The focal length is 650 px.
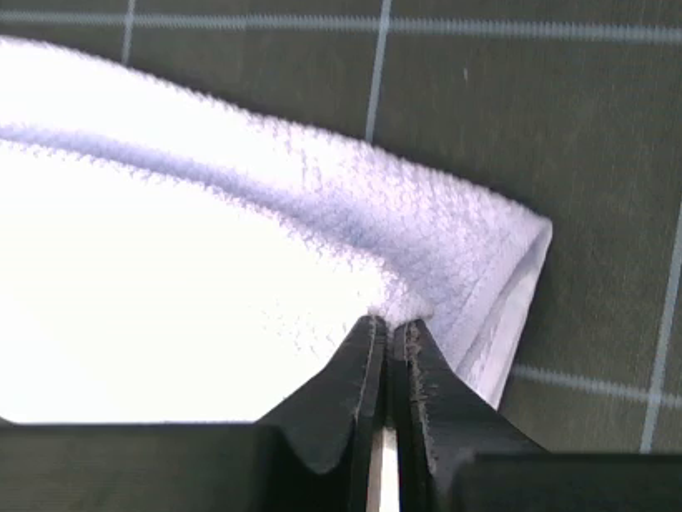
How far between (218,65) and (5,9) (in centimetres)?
11.4

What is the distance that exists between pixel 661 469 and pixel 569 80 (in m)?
0.187

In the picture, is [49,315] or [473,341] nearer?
[473,341]

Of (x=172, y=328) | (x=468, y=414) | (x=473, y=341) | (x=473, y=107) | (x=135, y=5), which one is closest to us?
(x=468, y=414)

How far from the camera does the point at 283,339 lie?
0.200 meters

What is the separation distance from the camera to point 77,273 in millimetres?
249

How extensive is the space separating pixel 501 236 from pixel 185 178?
0.381ft

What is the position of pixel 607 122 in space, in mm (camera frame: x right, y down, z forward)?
(82, -41, 193)

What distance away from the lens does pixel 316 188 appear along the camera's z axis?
216 mm

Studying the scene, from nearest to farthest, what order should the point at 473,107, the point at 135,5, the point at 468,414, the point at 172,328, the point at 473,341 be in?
the point at 468,414
the point at 473,341
the point at 473,107
the point at 172,328
the point at 135,5

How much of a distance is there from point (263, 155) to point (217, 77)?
0.045 meters

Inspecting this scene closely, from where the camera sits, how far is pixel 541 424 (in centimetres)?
20.2

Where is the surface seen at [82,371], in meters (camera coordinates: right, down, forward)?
(-0.103, 0.046, 0.269)

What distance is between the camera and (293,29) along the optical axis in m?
0.238

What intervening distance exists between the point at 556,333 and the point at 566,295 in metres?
0.013

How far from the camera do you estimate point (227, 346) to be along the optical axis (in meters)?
0.220

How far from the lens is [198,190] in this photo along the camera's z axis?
0.710ft

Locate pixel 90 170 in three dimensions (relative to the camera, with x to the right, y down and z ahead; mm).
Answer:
(-82, -28, 221)

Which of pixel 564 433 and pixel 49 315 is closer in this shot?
pixel 564 433

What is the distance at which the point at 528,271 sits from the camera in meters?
0.193

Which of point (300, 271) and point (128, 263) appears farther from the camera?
point (128, 263)

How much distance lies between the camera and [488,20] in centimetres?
20.9

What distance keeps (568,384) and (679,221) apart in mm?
60
